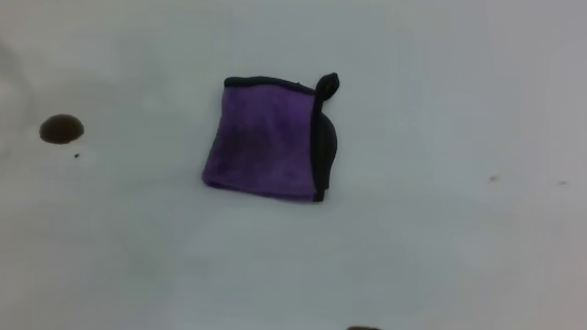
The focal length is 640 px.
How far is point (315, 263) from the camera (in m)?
0.52
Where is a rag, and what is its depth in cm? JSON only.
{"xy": [267, 139], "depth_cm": 58.0}
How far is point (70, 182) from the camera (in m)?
0.56
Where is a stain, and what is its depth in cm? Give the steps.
Pixel: (61, 128)
Edges: (40, 129), (84, 129)
Size in the image = 84 − 40 = 44 px
Actual size ≈ 4.1 cm
Distance from the camera = focal length × actual size ÷ size in the image = 640 × 4.1 ÷ 44 = 59.6 cm
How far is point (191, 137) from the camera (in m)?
0.59
